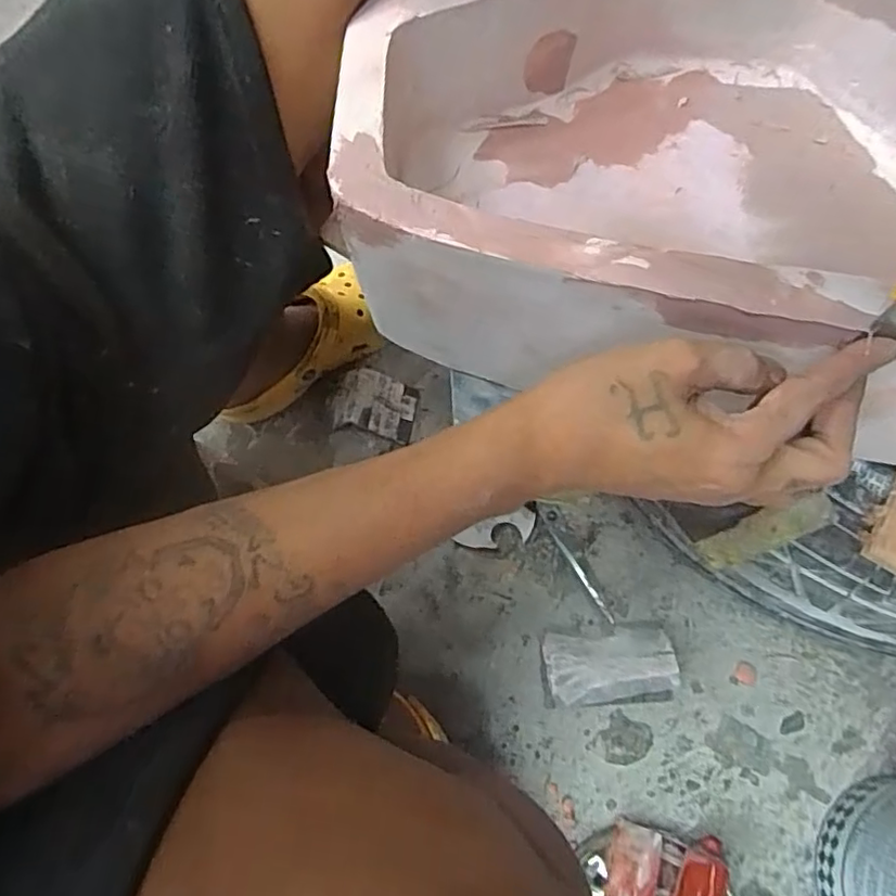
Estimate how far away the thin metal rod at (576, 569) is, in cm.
63.6
